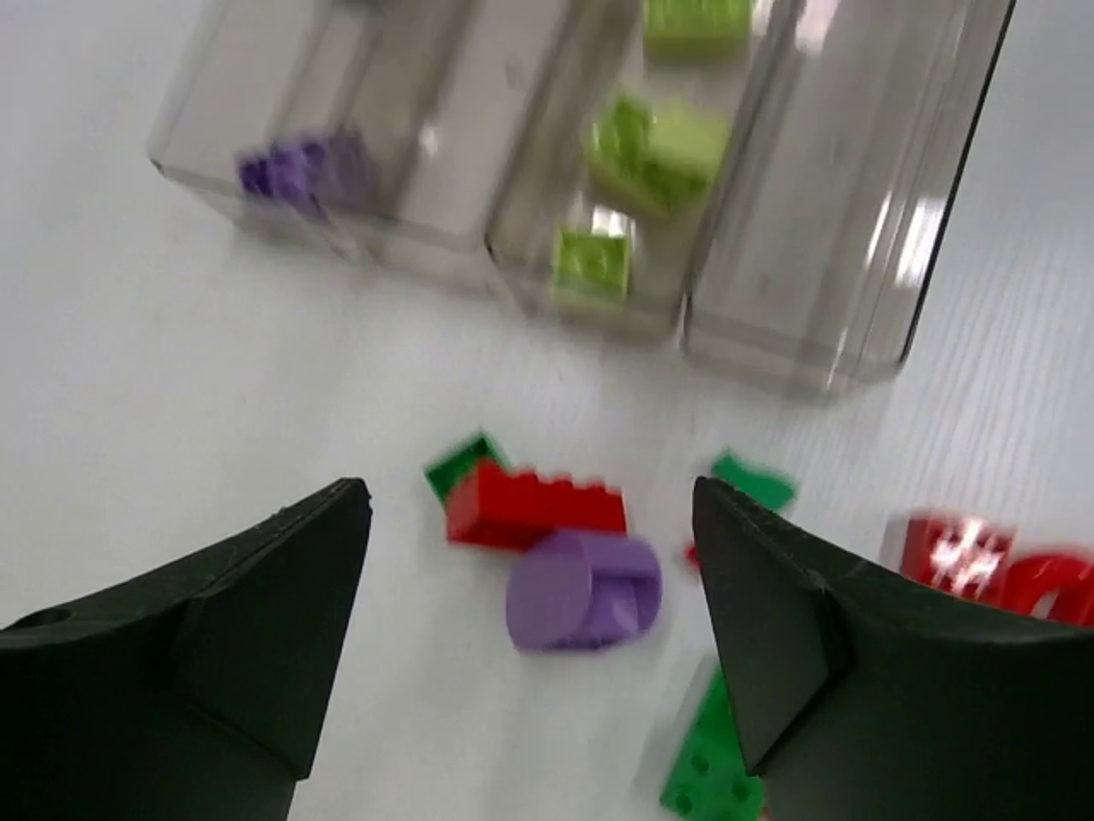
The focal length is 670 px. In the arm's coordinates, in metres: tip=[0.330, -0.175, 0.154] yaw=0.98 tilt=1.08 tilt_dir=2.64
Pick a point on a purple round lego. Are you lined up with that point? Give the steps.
Purple round lego: pixel (583, 590)
Spot straight below the gripper: (585, 514)
Gap right in the picture ≈ 0.001 m
Gap up in the picture ≈ -0.027 m
Picture right, in the arm's axes = (cos(yaw), sin(yaw)) = (cos(0.98), sin(0.98)) = (0.557, 0.830)
Picture up, in the arm's axes = (-sin(yaw), cos(yaw)) = (-0.830, 0.557)
Move = gap right · picture right + gap up · picture up = 0.001 · (0.557, 0.830) + (-0.027) · (-0.830, 0.557) = (0.023, -0.014) m
Target = tip + move = (0.330, -0.175) + (0.023, -0.014) = (0.353, -0.189) m
Length of the move = √(0.023² + (-0.014)²) = 0.027 m
Lined up (within 0.02 m)? 0.027 ≥ 0.02, so no
